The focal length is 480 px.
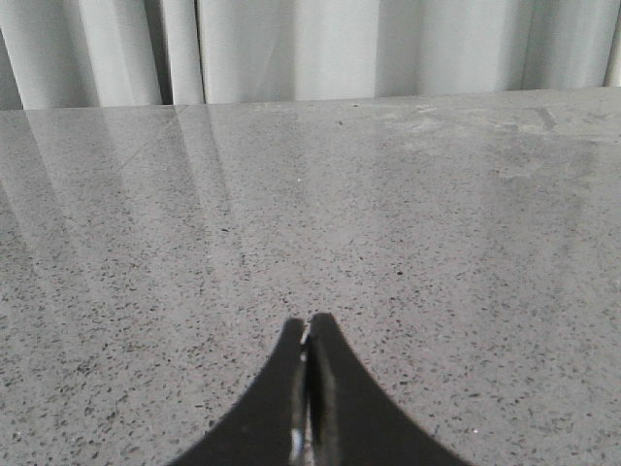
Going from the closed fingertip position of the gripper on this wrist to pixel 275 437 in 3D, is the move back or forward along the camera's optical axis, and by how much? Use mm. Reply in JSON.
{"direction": "back", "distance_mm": 50}

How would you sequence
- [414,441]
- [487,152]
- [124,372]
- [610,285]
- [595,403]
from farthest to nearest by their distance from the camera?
[487,152], [610,285], [124,372], [595,403], [414,441]

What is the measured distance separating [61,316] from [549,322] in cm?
25.0

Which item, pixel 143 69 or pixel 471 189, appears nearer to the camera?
pixel 471 189

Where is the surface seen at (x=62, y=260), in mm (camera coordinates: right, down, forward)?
(-157, 25, 309)

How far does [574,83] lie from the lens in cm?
62.7

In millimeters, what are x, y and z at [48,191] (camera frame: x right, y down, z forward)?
(-220, -25, 409)

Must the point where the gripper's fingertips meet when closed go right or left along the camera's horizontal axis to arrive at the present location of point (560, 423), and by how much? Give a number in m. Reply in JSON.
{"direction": "right", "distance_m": 0.094}

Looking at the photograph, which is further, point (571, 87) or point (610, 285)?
point (571, 87)

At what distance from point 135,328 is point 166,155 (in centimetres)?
26.7

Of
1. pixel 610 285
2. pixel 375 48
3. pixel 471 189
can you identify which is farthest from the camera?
pixel 375 48

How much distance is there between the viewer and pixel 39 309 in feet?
0.865

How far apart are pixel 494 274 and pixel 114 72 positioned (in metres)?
0.567

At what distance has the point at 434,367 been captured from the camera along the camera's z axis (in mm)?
212

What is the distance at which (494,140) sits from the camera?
18.52 inches

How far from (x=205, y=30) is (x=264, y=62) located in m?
0.084

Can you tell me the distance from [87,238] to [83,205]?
0.195ft

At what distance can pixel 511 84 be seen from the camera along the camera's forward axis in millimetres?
638

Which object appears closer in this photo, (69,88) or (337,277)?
(337,277)

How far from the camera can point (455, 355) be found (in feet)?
0.713

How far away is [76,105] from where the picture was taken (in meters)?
0.691

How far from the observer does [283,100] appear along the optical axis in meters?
0.666

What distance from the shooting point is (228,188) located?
0.397 m

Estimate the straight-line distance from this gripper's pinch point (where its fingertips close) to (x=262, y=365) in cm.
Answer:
10.9

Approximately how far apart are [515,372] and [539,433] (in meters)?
0.031

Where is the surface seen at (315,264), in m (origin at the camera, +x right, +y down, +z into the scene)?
(0.005, 0.026, 0.289)

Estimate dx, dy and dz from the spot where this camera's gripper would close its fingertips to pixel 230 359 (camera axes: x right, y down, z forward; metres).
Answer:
(-0.039, 0.032, 0.106)
